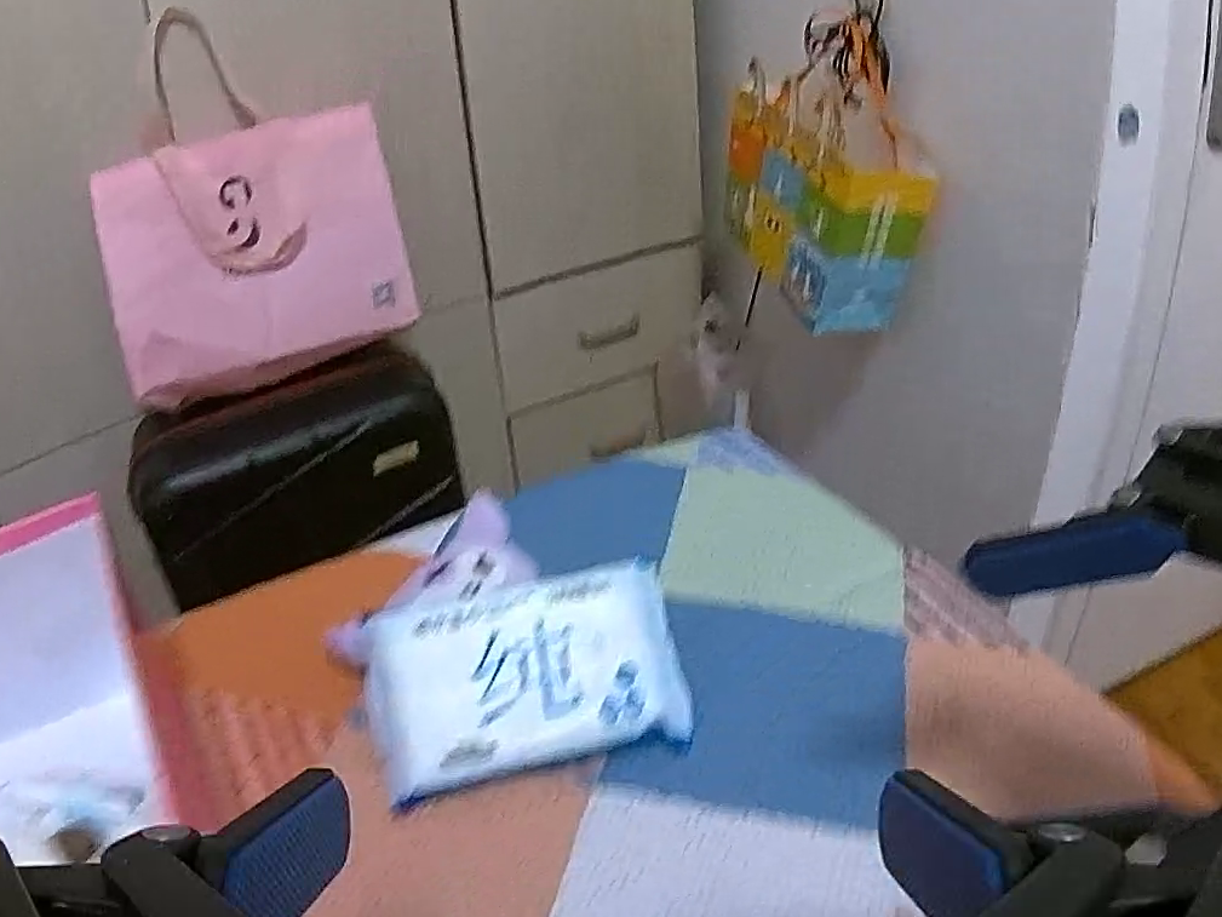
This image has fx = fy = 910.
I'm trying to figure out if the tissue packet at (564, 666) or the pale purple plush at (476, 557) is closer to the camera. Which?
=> The tissue packet.
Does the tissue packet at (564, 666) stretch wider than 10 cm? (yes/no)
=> No.
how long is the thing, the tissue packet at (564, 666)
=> 12.9 cm.
